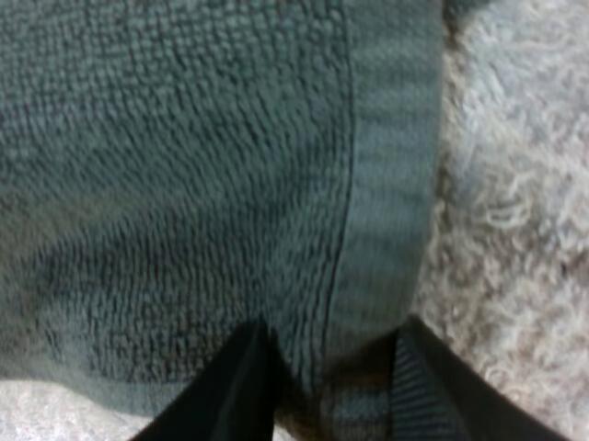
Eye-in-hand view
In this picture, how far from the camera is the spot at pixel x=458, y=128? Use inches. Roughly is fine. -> 4 in
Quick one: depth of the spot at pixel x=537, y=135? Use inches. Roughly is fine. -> 4 in
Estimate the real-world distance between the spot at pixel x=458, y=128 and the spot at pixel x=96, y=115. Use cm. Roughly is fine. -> 7 cm
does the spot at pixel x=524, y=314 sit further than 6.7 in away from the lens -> No
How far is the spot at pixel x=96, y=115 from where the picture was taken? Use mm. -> 120 mm
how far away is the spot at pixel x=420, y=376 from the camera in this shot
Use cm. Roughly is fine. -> 9 cm
